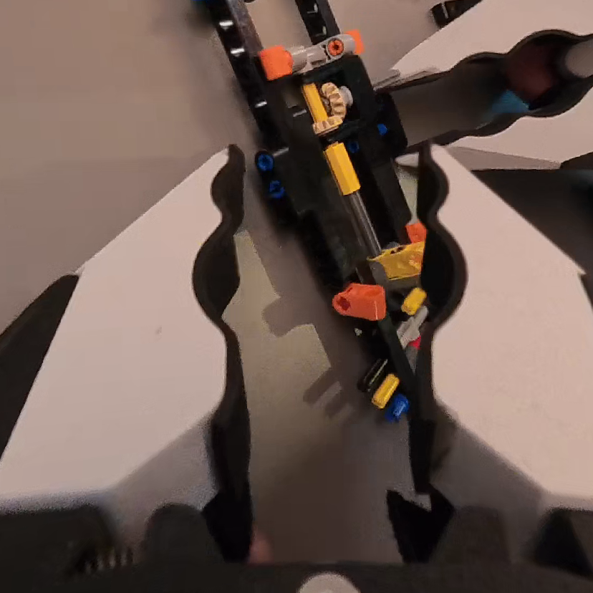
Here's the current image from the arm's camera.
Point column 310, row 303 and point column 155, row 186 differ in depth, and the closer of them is point column 155, row 186.
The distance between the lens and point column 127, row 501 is 68 millimetres.
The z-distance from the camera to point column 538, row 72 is 246 millimetres.
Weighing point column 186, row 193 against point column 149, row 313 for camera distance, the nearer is point column 149, row 313.
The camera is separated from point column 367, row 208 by 193 millimetres.
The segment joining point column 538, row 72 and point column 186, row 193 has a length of 207 millimetres.
